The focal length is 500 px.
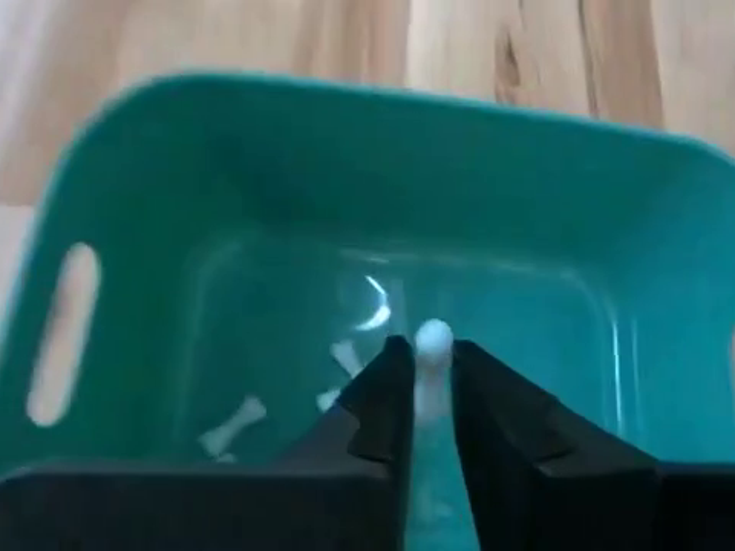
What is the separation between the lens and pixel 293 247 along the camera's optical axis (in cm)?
20.8

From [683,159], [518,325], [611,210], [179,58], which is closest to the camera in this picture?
[683,159]

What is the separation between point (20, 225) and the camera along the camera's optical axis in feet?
0.68

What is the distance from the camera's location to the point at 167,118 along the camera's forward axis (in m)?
0.15

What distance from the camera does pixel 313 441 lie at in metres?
0.06

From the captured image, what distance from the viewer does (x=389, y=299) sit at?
203 mm

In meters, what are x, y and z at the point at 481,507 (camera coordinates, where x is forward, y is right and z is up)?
(0.079, 0.019, -0.038)

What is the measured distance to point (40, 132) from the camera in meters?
0.22

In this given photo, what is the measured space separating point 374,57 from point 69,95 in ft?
0.46

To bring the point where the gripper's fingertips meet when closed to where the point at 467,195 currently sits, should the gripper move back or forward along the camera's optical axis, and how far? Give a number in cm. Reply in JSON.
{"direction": "forward", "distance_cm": 7.3}

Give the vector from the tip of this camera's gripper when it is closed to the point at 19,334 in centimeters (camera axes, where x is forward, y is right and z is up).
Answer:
(1.2, -9.8, 0.6)

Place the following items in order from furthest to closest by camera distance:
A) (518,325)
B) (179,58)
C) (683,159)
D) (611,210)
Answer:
(179,58) > (518,325) > (611,210) > (683,159)

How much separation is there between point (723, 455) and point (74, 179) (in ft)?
0.68

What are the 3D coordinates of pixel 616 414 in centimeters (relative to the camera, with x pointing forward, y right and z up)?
(19.2, 10.0, -5.6)

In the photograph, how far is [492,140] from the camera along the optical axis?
0.507 ft

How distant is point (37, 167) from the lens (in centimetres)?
21.6

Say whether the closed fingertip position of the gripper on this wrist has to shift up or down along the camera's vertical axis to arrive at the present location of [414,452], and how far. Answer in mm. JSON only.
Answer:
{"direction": "down", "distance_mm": 46}

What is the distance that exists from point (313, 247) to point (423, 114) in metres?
0.08

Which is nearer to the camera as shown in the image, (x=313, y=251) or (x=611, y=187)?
(x=611, y=187)

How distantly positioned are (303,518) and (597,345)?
0.638 feet

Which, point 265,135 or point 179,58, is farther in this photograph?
point 179,58

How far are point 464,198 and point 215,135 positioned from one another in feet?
0.29

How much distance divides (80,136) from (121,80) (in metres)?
0.12

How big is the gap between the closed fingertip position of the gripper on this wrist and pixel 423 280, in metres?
0.10

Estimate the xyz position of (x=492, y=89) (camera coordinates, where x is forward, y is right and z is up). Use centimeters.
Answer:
(23.9, 6.1, 9.1)

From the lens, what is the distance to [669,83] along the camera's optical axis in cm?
24.6

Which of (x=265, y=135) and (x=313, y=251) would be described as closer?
(x=265, y=135)
